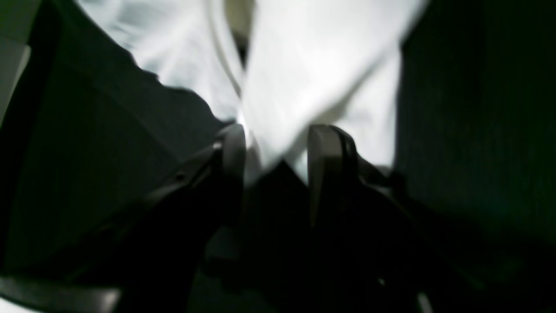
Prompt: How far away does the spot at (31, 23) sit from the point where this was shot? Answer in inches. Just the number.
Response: 16.1

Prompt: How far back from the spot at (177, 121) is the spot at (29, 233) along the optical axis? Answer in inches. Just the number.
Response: 5.5

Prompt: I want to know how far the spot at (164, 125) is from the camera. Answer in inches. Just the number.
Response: 7.3

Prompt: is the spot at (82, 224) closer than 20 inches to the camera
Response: yes

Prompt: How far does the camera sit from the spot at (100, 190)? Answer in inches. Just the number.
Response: 9.0

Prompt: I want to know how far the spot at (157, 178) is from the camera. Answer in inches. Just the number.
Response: 7.2

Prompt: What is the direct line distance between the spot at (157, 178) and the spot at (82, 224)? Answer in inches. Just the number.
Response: 5.3

